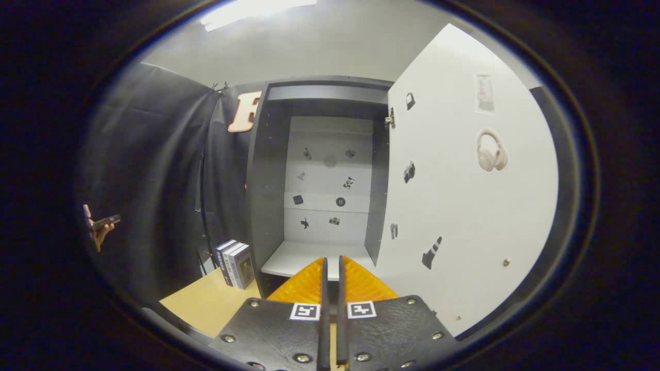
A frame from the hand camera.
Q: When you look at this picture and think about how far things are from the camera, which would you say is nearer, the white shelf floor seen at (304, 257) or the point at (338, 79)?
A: The point at (338, 79), I think.
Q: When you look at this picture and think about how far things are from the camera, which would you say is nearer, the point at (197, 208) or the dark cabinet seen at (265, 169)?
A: The dark cabinet seen at (265, 169), I think.
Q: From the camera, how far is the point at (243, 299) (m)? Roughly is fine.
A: 0.50 m.
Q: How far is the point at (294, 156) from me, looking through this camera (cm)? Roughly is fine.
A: It's about 67 cm away.
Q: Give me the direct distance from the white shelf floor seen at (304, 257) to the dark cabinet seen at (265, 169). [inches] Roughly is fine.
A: Estimated: 14 in.
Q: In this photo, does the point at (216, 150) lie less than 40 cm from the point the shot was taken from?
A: Nope
